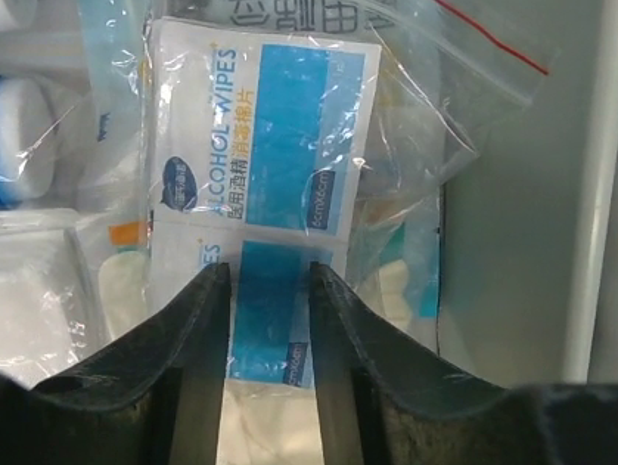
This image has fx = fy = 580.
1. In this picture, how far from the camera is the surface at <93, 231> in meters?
0.149m.
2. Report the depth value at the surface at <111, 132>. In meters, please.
0.142m.
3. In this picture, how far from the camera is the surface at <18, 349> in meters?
0.156m.
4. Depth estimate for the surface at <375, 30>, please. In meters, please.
0.137m.
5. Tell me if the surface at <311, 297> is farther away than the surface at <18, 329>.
Nope.
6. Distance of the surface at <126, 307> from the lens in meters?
0.161m.
